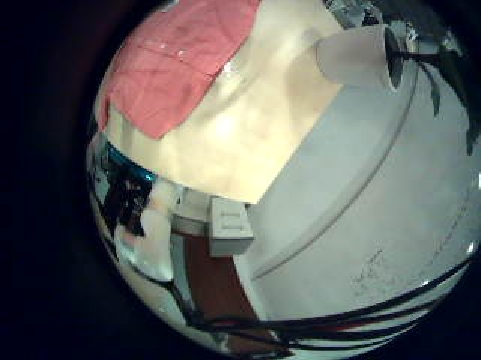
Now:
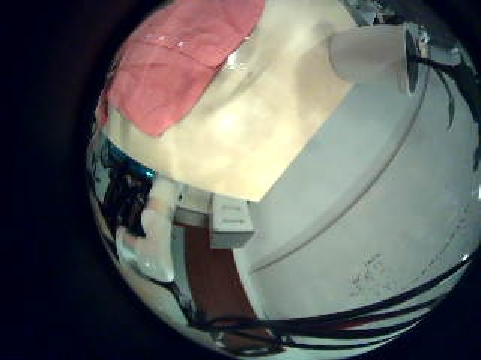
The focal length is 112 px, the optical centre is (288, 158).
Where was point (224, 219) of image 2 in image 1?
[224, 226]
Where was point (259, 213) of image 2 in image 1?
[258, 219]
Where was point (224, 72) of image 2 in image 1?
[221, 79]
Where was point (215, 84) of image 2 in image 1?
[213, 90]
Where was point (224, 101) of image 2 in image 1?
[221, 106]
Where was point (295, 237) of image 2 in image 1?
[296, 240]
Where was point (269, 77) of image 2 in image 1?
[262, 82]
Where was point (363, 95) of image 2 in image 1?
[354, 96]
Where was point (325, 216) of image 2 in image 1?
[324, 217]
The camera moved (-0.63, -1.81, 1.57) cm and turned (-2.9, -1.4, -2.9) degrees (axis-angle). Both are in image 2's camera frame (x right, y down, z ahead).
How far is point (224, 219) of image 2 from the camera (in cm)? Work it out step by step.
Same point in image 1: (224, 226)
Lens distortion: too large to triangulate
Depth ≈ 89.8 cm
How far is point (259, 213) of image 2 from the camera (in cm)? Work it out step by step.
Same point in image 1: (258, 219)
Lens distortion: too large to triangulate
Depth ≈ 115.1 cm
